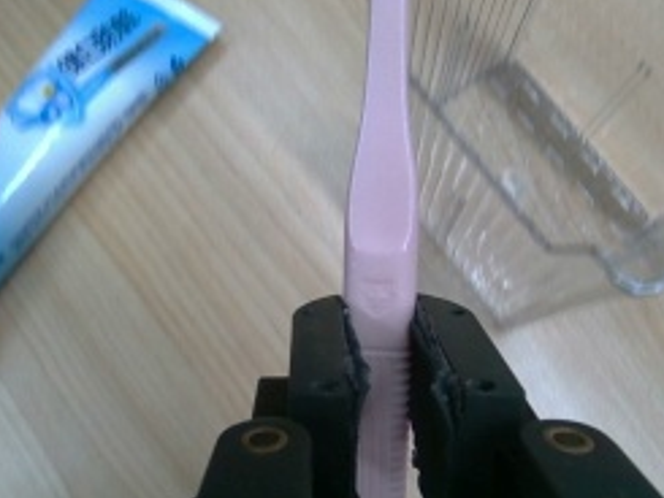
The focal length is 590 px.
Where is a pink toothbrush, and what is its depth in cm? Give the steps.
Pixel: (383, 190)
Edge pixels: (349, 310), (414, 311)
Size in pixels = √((414 − 349)² + (311 − 310)²) = 65 px
True size ≈ 1.0 cm
Depth = focal length × true size / size in pixels = 590 × 1.0 / 65 = 9.1 cm
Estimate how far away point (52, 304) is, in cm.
24.6
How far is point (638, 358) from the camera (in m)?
0.234
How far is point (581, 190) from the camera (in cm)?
24.7
